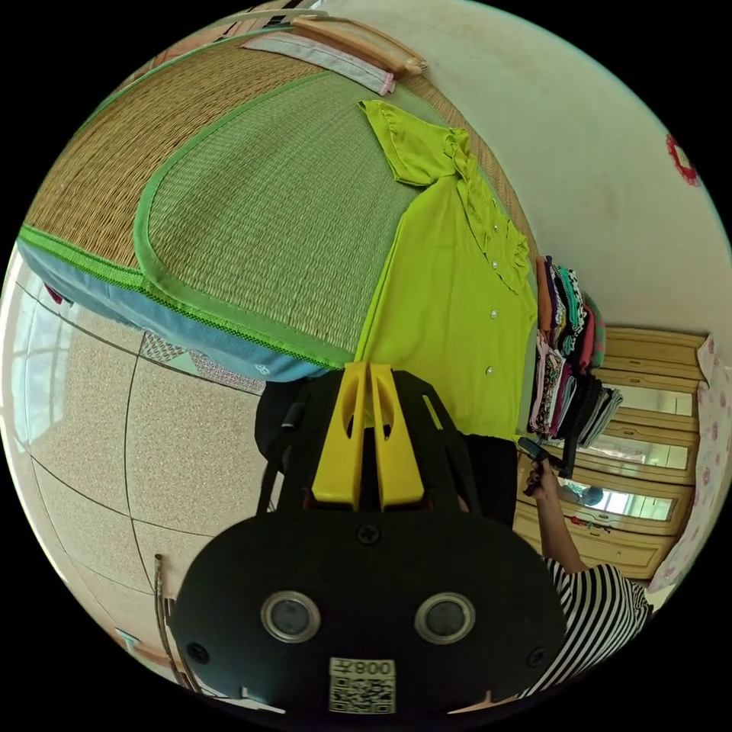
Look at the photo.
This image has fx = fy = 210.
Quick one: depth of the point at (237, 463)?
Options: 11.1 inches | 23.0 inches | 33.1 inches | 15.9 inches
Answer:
33.1 inches
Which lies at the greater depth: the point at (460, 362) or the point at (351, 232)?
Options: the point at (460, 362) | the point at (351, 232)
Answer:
the point at (460, 362)
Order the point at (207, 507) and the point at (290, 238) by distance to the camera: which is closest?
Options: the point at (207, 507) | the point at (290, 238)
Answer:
the point at (290, 238)
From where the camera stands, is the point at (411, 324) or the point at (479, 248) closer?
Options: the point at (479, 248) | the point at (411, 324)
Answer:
the point at (411, 324)
